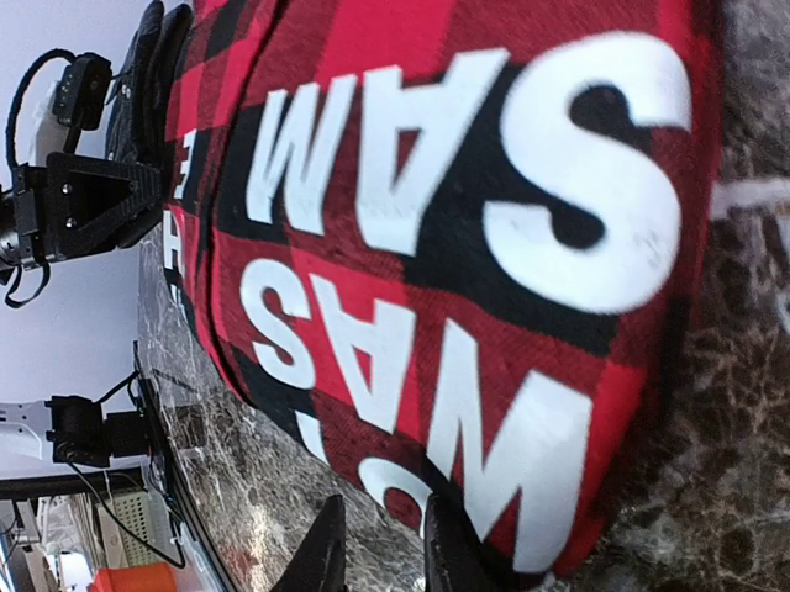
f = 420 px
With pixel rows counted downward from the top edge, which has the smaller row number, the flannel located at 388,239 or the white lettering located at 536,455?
The flannel.

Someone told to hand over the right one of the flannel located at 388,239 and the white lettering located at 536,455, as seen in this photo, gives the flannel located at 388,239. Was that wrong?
Yes.

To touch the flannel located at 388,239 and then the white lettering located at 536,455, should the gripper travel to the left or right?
Right.

